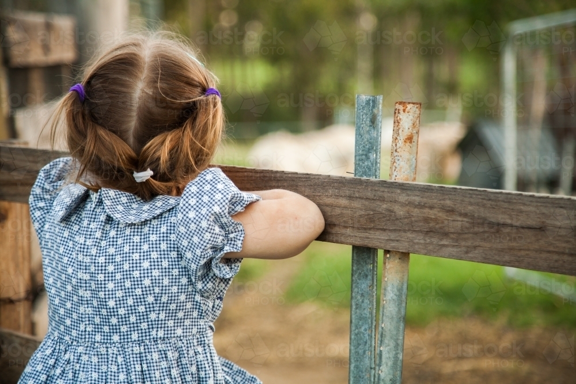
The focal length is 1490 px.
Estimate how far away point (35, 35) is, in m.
2.734
